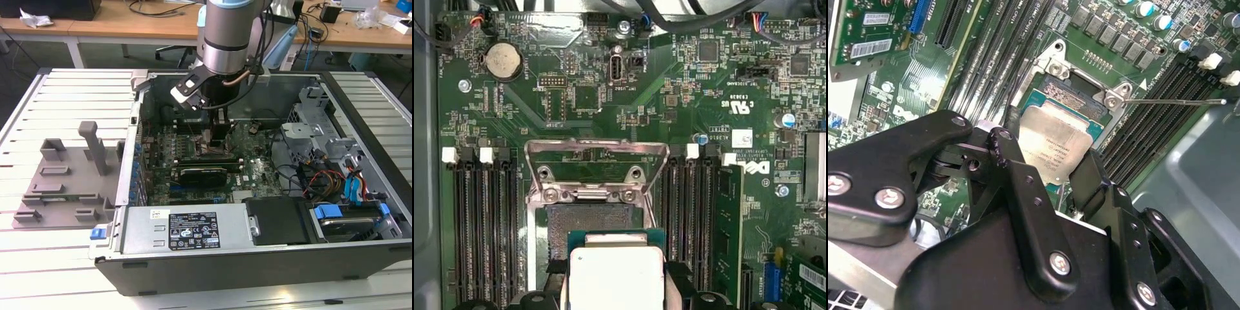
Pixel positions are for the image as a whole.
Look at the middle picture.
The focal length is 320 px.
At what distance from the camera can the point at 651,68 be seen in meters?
0.200

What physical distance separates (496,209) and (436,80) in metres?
0.085

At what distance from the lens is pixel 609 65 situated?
19.1cm

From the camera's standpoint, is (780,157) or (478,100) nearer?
(478,100)

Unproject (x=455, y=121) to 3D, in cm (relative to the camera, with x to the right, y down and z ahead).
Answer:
(-10.0, -2.0, 18.9)

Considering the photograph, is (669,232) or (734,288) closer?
(734,288)

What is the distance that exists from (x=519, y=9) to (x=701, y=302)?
0.194m

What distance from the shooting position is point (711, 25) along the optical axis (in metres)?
0.202

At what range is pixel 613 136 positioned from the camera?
20.0cm

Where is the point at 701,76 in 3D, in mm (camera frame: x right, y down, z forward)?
(50, -49, 203)

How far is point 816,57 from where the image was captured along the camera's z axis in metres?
0.210

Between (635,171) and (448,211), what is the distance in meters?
0.117

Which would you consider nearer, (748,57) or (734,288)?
(734,288)

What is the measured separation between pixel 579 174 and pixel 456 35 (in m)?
0.112

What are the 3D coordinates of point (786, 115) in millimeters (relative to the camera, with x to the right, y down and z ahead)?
(101, -24, 202)

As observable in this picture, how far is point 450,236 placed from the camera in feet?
0.627

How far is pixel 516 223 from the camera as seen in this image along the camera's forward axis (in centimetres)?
19.5

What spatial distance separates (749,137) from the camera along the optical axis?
209 mm

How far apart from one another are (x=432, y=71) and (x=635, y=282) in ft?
0.533

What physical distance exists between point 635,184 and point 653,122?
1.55 inches

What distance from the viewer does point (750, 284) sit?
0.674 ft
